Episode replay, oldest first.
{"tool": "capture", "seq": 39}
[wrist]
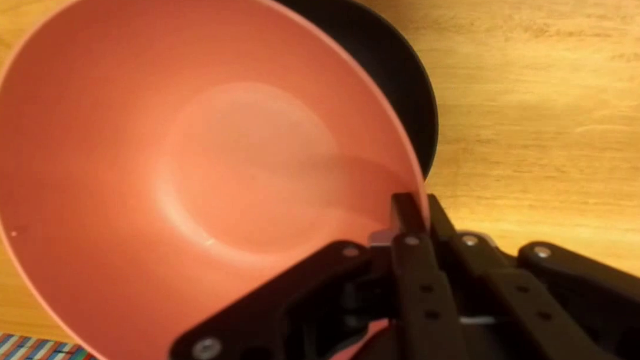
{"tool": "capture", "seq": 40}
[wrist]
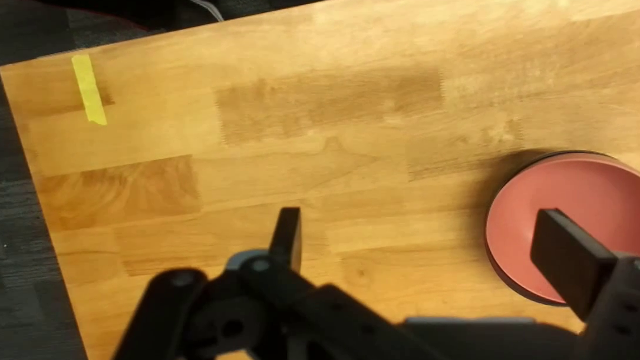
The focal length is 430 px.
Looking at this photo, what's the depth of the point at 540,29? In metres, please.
0.470 metres
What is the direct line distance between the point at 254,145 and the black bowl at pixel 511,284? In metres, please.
0.348 metres
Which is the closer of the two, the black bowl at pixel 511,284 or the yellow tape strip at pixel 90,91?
The black bowl
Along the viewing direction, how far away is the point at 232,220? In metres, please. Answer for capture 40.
0.580 metres
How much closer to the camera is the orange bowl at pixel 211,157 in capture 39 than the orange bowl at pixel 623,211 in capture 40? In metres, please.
0.248 metres
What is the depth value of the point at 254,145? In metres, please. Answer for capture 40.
0.553 metres
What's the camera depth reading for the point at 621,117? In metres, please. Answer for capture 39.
0.313 metres
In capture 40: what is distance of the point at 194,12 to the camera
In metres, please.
1.299 metres
